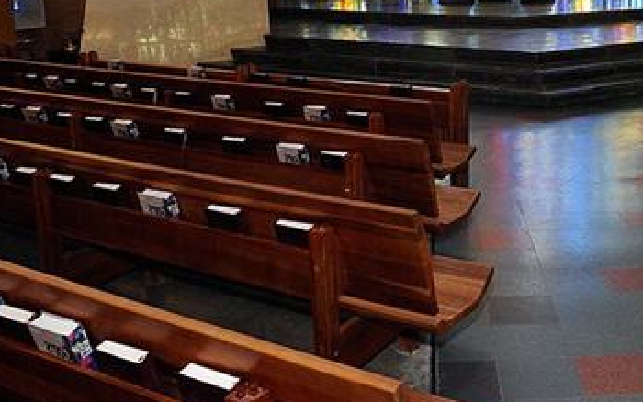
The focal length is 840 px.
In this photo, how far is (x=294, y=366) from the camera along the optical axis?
5.33ft

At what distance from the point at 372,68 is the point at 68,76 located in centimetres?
392

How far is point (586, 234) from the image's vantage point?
4.23 m

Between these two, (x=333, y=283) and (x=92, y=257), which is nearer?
(x=333, y=283)

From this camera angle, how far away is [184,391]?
1.78m

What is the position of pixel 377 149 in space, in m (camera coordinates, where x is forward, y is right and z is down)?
(3.28, 0.22, -0.20)

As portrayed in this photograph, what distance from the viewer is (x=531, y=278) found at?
3.74 metres

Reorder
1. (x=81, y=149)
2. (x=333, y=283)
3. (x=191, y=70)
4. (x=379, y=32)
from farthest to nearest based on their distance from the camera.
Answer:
(x=379, y=32) → (x=191, y=70) → (x=81, y=149) → (x=333, y=283)

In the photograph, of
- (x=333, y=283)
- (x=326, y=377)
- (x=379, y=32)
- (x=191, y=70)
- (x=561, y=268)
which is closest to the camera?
(x=326, y=377)

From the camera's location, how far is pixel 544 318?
333 centimetres

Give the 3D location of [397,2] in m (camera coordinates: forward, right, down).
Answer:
(13.64, 1.24, -3.26)

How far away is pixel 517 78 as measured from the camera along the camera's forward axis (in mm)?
7931

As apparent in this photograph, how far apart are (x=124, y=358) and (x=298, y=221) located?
2.71 feet

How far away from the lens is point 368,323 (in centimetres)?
289

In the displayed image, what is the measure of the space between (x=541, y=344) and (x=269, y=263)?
1.13 m

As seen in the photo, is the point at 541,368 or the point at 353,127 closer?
the point at 541,368

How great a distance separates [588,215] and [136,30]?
6410mm

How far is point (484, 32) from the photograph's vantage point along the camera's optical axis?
9.98m

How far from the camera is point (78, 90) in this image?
588cm

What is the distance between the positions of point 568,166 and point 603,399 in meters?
3.04

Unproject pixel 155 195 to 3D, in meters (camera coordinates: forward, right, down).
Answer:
(2.91, -0.52, -0.03)

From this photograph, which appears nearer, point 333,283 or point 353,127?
point 333,283

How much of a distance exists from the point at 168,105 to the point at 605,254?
2.74m
